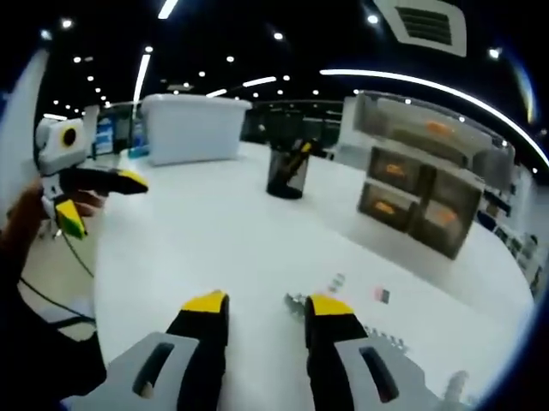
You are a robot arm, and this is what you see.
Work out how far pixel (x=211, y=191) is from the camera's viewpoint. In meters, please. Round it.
0.36 meters

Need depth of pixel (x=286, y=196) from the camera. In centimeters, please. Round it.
36 centimeters

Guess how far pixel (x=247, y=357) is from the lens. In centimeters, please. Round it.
9 centimeters

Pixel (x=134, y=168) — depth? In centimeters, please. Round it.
50 centimeters

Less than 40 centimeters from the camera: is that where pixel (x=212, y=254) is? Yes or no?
yes

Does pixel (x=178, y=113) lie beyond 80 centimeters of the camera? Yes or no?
no

